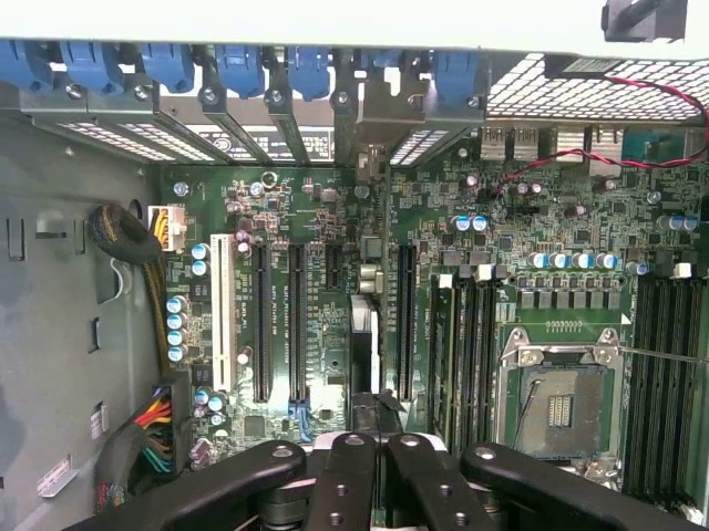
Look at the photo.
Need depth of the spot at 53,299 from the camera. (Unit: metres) 0.160 m.
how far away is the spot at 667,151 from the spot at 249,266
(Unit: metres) 0.246 m.
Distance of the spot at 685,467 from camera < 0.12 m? No.
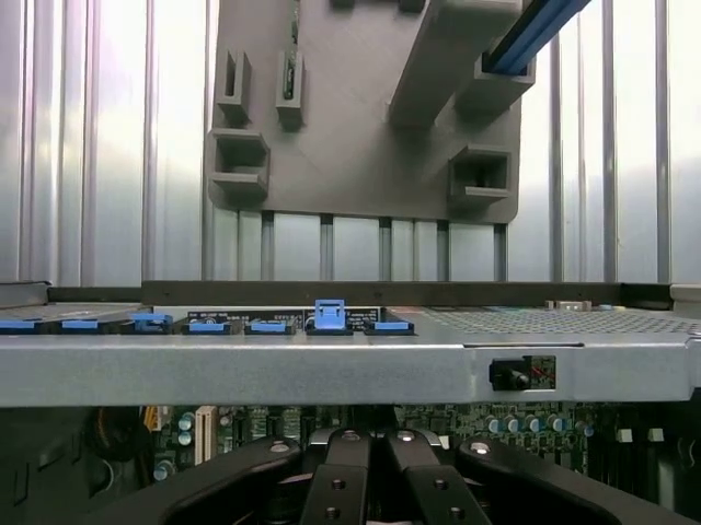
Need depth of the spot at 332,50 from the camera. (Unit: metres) 0.288 m.
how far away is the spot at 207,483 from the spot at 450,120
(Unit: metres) 0.269 m.
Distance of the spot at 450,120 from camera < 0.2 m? No.
